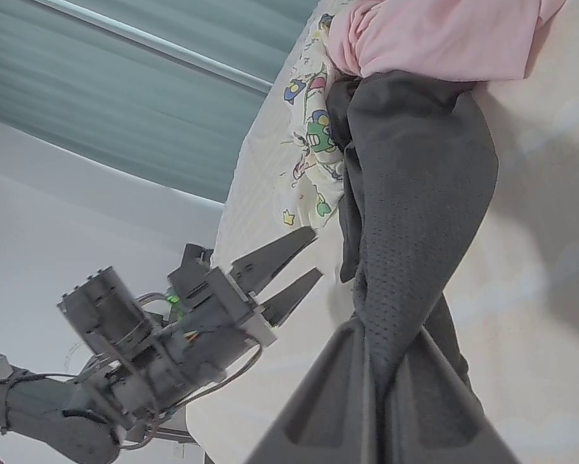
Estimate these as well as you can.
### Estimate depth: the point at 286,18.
147 centimetres.

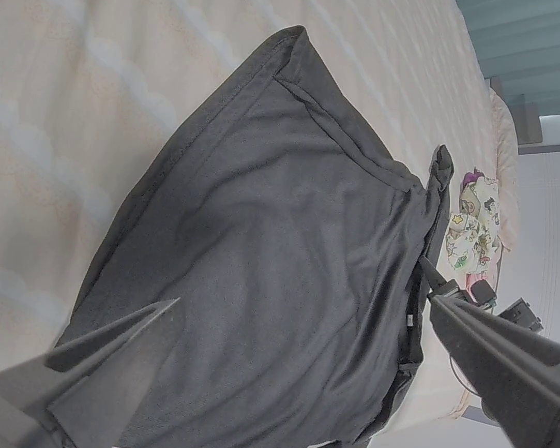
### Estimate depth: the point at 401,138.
38 centimetres.

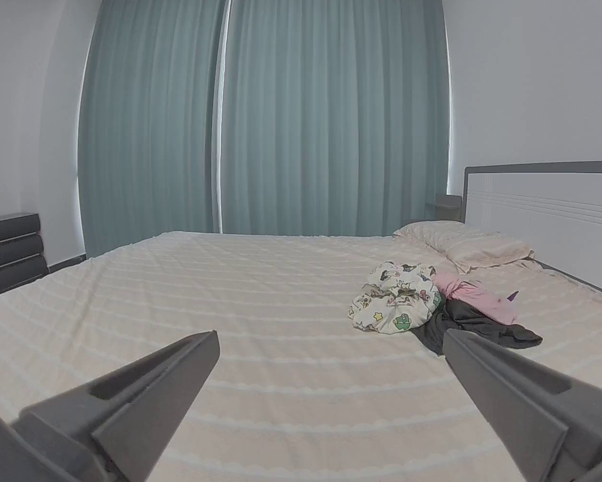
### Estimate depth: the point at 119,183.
197 centimetres.

